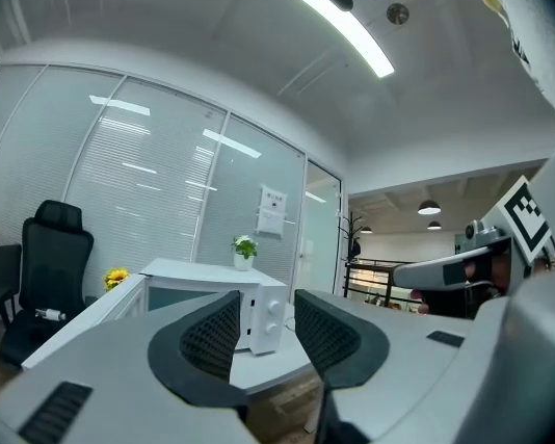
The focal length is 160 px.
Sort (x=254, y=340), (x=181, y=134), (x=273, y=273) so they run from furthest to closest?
(x=273, y=273), (x=181, y=134), (x=254, y=340)

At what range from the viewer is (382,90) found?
6.191 feet

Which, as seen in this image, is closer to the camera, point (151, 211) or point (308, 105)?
point (151, 211)

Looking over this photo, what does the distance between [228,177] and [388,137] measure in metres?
2.68

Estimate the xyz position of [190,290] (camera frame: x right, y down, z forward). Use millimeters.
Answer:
(-249, 203, 401)

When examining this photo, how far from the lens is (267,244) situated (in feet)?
5.35

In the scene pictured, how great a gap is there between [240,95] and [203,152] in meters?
0.93

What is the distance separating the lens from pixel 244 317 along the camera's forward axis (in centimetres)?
47.7

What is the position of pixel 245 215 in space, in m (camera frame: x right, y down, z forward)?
(-0.306, -0.060, 1.492)

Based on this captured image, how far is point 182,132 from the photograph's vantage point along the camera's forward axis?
3.733 feet

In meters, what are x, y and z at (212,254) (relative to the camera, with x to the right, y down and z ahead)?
(-0.559, 0.284, 1.283)

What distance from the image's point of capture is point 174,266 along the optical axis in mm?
493

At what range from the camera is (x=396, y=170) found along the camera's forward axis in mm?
2021

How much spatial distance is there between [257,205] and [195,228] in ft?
2.10

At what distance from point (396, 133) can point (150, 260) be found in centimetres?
359.1

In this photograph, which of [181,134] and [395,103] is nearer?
[181,134]

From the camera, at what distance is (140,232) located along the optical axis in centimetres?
94.8

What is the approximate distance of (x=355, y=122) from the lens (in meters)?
2.78

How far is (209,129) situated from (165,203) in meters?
0.81

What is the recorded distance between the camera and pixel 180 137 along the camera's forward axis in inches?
44.42

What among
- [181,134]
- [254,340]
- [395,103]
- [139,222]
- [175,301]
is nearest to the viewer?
[175,301]

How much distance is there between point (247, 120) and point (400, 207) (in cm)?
595.0

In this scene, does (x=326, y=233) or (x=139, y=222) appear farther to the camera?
(x=326, y=233)
